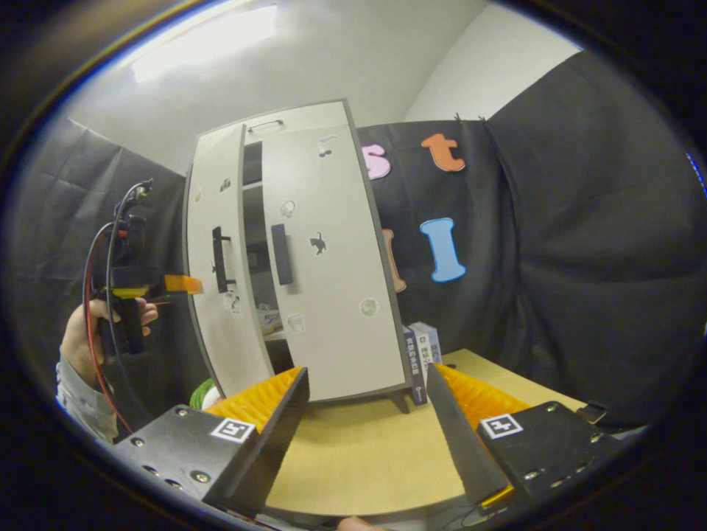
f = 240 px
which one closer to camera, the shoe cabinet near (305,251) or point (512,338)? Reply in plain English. The shoe cabinet near (305,251) sits closer.
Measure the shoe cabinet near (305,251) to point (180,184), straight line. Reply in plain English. About 117.4 centimeters apart.
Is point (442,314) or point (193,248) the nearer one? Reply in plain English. Pretty sure it's point (193,248).
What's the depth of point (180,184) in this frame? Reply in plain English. Roughly 103.9 centimeters from the viewpoint.
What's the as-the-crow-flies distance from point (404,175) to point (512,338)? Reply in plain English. I'd say 113.5 centimeters.
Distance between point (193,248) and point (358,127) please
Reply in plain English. About 115.3 centimeters apart.
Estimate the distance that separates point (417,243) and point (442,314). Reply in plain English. My estimate is 39.4 centimeters.
